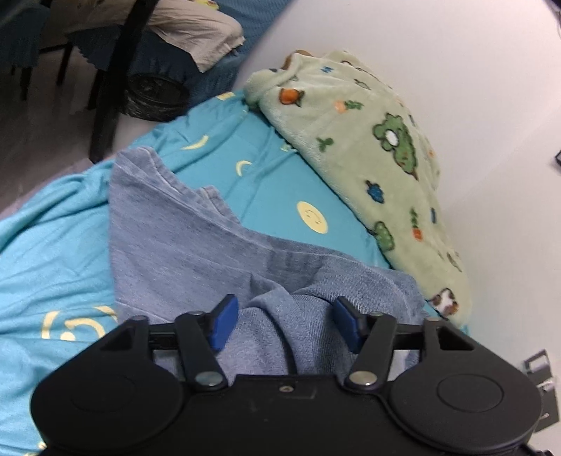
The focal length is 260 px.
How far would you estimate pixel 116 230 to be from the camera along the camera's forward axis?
18.2 centimetres

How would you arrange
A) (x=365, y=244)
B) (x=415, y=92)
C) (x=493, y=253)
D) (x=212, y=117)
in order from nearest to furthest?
(x=212, y=117) → (x=365, y=244) → (x=493, y=253) → (x=415, y=92)

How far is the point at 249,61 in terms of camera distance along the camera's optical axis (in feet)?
3.130

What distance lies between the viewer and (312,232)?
41.8 centimetres

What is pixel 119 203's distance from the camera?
19.4cm

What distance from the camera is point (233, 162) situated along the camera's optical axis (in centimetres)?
39.7

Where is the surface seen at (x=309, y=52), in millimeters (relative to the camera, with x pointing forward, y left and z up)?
(884, -90, 785)

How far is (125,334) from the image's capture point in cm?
8.1

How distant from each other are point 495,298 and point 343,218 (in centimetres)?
69.3

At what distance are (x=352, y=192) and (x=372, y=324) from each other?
0.473 m

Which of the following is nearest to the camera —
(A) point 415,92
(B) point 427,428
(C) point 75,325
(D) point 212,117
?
(B) point 427,428

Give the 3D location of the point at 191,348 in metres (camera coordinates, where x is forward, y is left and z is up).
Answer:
(0.074, 0.030, -0.034)

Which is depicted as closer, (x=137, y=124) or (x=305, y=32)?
(x=137, y=124)

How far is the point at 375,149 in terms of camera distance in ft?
1.865

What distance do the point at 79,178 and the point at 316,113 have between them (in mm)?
492

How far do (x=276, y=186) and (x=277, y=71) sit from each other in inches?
12.27

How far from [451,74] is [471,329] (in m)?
1.043

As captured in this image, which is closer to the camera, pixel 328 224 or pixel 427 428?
pixel 427 428

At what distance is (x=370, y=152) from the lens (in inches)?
22.15

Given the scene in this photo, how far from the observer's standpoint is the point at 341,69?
2.129ft

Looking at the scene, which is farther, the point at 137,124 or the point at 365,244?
the point at 137,124

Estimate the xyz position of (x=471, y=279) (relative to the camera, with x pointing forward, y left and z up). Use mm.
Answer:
(837, -724, -151)

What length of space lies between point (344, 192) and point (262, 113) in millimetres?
265
